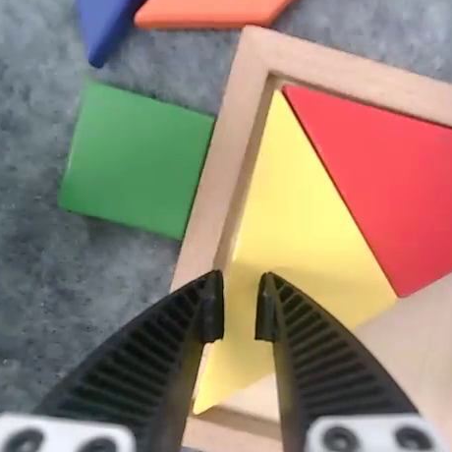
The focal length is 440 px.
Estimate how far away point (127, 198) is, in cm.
12.2
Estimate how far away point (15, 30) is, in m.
0.126
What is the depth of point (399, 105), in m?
0.120
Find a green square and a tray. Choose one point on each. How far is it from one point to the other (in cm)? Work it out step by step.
Green square: pixel (139, 157), depth ≈ 12.1 cm
Tray: pixel (224, 168), depth ≈ 12.2 cm
Gap in the image plane ≈ 2.3 cm
Depth gap = 12.2 − 12.1 = 0.1 cm
Straight-line distance = √(gap in the image plane² + depth gap²) = √(2.3² + 0.1²) = 2.3 cm
